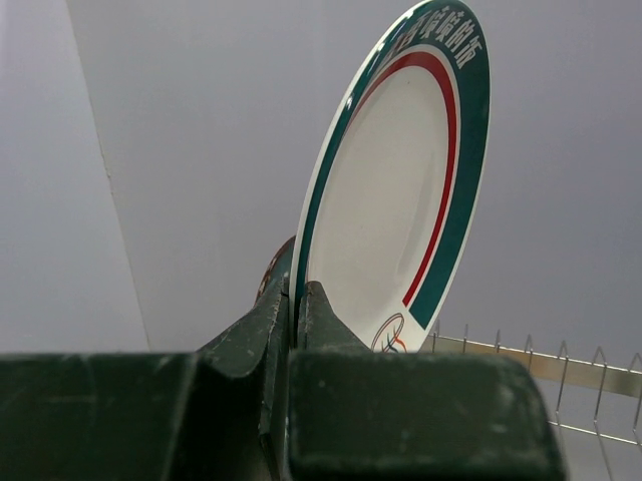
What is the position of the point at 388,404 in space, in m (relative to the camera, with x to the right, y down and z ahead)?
(0.006, 0.013, 0.032)

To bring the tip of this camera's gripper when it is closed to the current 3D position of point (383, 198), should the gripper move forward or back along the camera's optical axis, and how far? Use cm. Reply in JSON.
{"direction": "forward", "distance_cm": 6.3}

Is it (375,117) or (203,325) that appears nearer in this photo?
(375,117)

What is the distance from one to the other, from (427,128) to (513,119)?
277mm

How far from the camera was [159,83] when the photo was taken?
0.571m

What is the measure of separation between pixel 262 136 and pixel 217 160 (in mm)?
85

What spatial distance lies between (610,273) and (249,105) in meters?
0.494

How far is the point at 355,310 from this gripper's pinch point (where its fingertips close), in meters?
0.082

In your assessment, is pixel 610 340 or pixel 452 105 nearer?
pixel 452 105

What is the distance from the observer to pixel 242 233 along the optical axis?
62.1 centimetres

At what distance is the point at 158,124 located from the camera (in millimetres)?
597

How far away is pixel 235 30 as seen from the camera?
0.508 m

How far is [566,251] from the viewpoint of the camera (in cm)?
46.1

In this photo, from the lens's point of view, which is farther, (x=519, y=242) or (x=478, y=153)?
(x=519, y=242)

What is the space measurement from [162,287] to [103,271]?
10.1cm

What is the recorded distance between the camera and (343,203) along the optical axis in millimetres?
185

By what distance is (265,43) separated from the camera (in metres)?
0.501

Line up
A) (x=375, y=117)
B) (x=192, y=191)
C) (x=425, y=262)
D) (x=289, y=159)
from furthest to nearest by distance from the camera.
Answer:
1. (x=192, y=191)
2. (x=289, y=159)
3. (x=425, y=262)
4. (x=375, y=117)

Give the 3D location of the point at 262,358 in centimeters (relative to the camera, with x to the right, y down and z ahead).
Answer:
(-1.0, 2.2, 7.5)

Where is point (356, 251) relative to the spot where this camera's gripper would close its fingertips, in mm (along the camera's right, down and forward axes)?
(28, -13, 57)

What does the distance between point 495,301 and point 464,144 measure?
0.334m

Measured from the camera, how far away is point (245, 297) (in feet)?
2.183

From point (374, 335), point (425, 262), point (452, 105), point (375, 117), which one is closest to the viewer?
point (375, 117)

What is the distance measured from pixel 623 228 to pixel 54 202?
0.746 meters

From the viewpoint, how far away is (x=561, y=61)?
1.303ft

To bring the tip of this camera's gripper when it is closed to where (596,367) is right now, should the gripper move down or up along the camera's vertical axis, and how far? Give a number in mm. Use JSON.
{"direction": "down", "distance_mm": 101}

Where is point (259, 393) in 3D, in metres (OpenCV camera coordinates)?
(-0.009, 0.025, 0.066)
